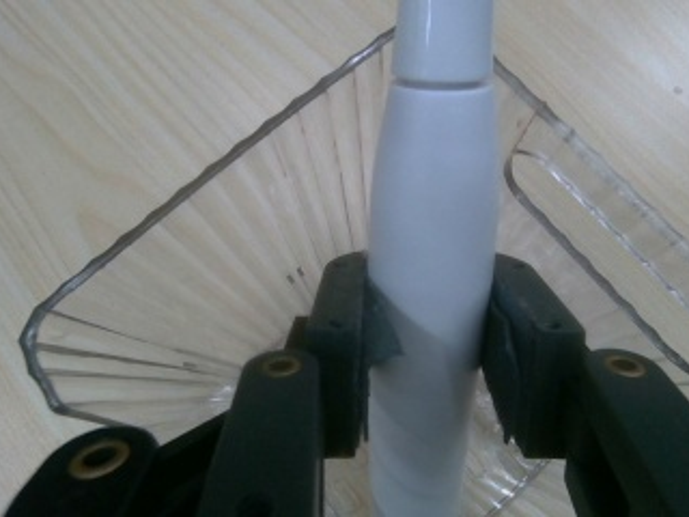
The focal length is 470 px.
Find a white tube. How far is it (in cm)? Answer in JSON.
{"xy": [436, 162], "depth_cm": 7.7}
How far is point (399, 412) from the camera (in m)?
0.10
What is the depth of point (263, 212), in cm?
19.3
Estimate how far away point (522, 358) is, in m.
0.08
